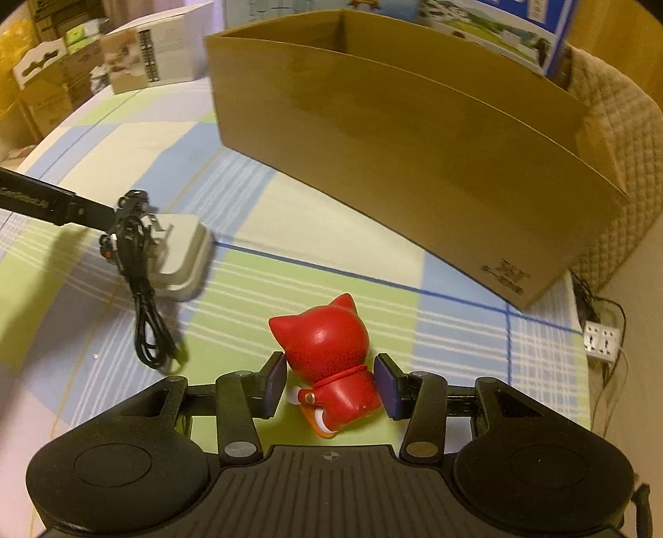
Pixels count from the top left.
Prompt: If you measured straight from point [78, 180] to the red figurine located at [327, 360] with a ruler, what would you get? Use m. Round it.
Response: 0.37

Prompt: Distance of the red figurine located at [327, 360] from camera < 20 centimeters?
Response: yes

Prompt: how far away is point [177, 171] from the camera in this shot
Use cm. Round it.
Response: 27

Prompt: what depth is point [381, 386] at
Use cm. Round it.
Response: 12

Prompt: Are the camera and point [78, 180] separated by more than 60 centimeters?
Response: no

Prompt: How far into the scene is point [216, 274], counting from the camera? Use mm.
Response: 211

